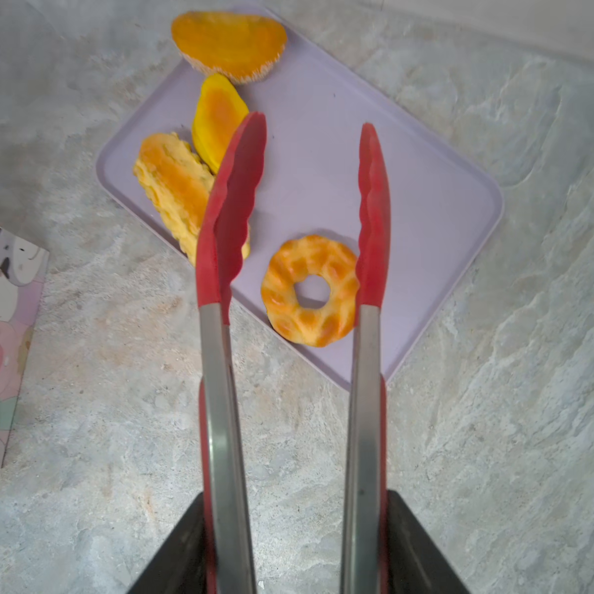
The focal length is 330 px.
Input: After turning this image 90 degrees to the right, is the yellow oval bread seen at x=175, y=180 in the bottom or top half?
Output: top
Input: If this photo were flipped top to bottom, which half would the yellow oval bread seen at x=175, y=180 appear in, left or right?
Output: left
